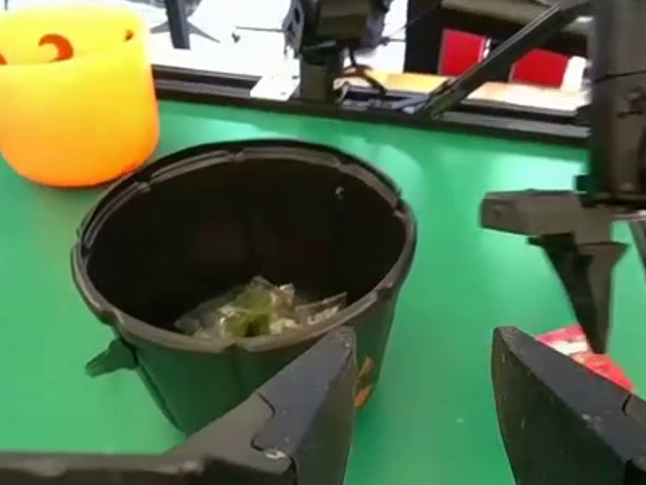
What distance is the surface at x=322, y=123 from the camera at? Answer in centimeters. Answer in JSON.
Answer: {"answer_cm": 64.9}
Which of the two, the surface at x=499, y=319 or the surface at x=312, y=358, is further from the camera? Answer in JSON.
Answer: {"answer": "surface at x=499, y=319"}
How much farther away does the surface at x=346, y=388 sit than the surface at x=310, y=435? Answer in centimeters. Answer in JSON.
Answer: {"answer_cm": 2.3}
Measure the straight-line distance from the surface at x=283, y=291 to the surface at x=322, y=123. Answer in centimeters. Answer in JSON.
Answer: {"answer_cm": 31.5}
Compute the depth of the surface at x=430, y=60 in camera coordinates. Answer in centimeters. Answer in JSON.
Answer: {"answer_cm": 98.2}
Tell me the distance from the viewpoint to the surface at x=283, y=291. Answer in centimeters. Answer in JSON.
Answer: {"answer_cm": 39.4}
